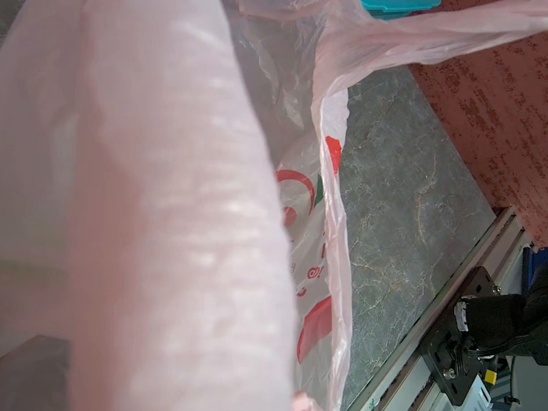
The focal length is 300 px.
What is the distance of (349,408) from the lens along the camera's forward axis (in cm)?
30.4

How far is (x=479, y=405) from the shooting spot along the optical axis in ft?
1.304

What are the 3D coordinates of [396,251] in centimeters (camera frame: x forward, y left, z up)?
(41.2, -15.6, -5.5)

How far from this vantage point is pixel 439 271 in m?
0.446

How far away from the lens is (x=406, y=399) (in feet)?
1.118

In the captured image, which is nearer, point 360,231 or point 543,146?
point 360,231

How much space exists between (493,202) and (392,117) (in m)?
0.307

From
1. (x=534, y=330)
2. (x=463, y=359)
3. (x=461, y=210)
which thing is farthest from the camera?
(x=461, y=210)

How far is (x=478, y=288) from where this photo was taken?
0.468m

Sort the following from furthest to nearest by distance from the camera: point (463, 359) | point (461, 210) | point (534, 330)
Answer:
1. point (461, 210)
2. point (463, 359)
3. point (534, 330)

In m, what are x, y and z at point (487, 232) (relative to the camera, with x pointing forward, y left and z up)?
(0.564, -0.364, -0.042)

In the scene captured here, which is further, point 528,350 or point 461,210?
point 461,210

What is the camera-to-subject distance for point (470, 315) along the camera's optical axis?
15.14 inches

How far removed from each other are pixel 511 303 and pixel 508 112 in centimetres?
37.6

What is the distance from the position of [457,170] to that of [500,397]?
32.6 cm

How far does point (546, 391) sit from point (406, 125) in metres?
0.414

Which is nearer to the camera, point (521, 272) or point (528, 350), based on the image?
point (528, 350)

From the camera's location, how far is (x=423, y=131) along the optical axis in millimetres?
553

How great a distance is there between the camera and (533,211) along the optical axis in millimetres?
613

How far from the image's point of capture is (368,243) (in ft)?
1.271

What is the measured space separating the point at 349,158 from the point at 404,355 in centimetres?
22.8

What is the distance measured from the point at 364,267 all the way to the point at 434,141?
1.028ft

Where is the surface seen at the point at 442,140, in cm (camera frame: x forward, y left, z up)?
(58.2, -30.3, 11.1)
